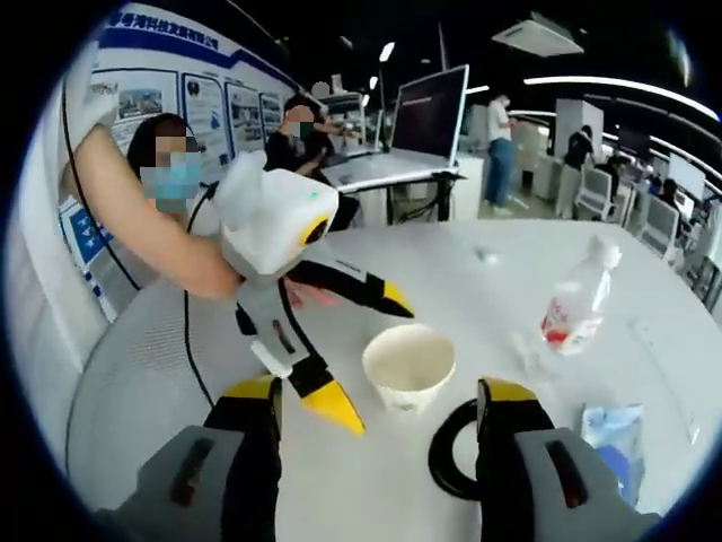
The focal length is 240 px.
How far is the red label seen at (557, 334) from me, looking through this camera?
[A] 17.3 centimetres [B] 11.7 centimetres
[A]

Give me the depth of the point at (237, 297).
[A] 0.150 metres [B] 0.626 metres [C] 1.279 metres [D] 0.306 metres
[A]

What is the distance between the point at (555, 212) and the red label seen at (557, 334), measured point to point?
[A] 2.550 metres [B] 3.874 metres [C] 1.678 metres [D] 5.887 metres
[B]

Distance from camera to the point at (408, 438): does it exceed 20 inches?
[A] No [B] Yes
[A]

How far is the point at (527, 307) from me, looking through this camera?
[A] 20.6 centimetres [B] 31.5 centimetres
[B]

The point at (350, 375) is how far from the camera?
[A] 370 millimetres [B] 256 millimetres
[B]

